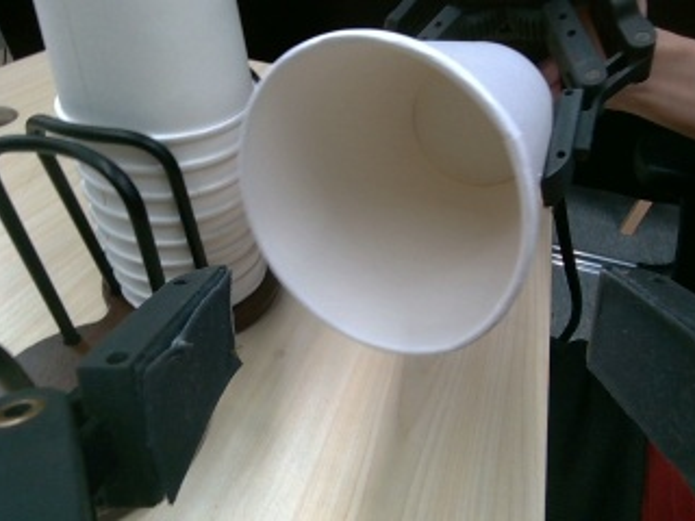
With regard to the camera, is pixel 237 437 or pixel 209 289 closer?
pixel 209 289

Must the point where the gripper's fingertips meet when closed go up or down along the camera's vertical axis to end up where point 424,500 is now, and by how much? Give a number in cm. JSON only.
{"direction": "down", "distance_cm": 10.4}

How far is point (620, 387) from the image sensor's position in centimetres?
8.5

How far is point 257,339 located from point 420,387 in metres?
0.098

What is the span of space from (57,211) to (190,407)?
0.337 metres

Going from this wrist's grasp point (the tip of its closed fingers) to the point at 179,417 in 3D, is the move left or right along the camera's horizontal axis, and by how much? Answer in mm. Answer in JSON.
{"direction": "left", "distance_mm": 41}

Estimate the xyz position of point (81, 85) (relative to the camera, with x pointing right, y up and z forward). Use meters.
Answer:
(-0.102, 0.067, 0.185)

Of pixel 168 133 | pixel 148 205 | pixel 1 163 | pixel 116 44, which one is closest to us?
pixel 116 44

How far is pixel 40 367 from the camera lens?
24.2 cm

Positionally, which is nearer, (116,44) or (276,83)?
(276,83)

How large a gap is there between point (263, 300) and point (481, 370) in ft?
0.442

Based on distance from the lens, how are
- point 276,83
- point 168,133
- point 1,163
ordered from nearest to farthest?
point 276,83 → point 168,133 → point 1,163

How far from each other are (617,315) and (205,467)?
20.0 centimetres

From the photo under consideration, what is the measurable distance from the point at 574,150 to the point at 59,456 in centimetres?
17.5

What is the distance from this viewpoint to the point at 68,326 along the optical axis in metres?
0.248

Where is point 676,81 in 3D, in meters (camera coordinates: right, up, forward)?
(0.212, 0.115, 0.292)

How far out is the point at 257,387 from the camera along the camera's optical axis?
25.4 cm

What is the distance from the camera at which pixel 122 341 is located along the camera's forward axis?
7.0 centimetres

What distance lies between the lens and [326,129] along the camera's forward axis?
0.150 m

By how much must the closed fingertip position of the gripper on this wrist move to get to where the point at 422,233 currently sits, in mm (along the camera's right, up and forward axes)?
(13, 17, 56)

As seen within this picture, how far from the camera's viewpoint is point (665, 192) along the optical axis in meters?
0.378

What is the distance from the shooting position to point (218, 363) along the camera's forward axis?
0.090 metres

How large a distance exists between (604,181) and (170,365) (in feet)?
5.458

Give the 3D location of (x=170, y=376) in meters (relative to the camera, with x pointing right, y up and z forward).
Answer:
(-0.026, -0.017, 0.072)

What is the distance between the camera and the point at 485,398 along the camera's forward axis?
10.16 inches

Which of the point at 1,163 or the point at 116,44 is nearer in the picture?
the point at 116,44

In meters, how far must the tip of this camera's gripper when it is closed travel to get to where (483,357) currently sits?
0.186
